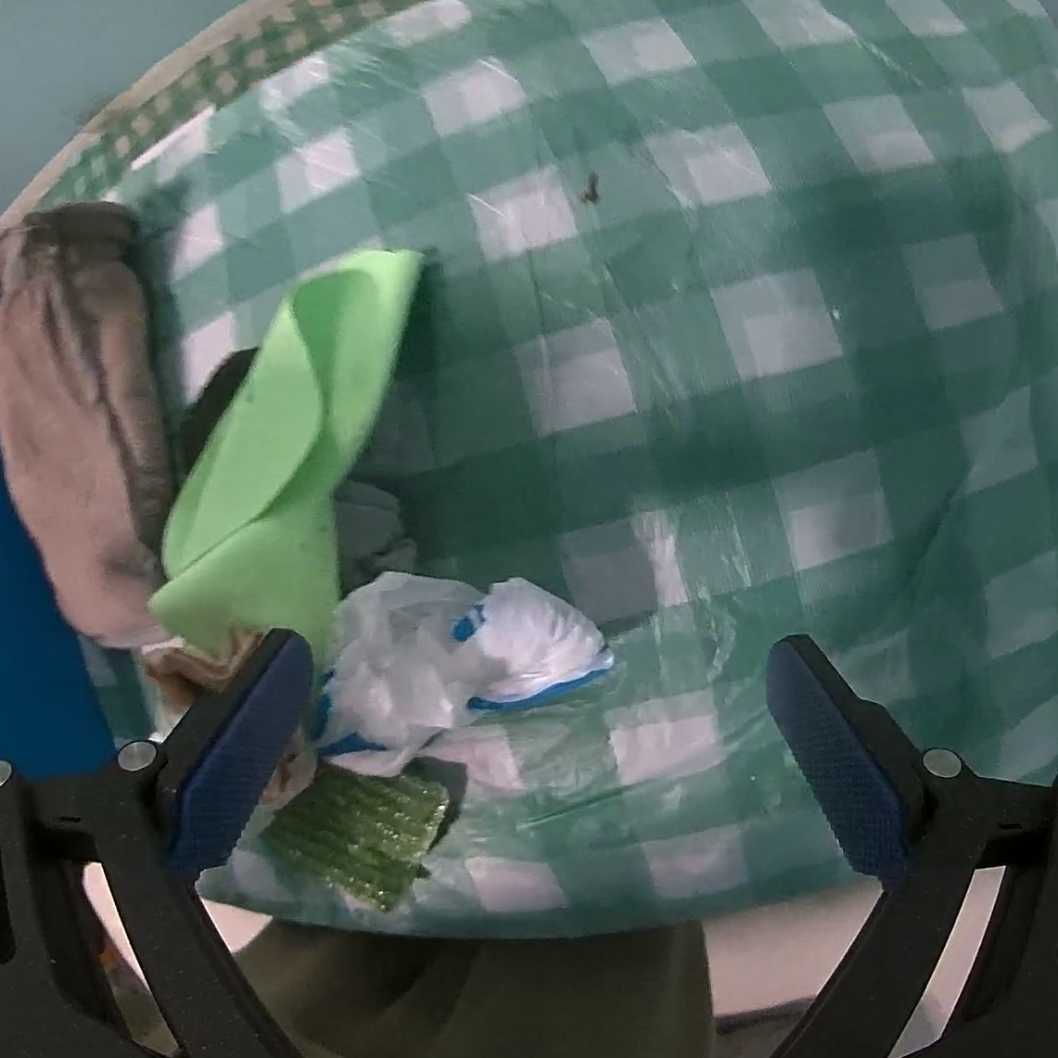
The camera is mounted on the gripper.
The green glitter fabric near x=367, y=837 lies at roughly 18 cm from the camera.
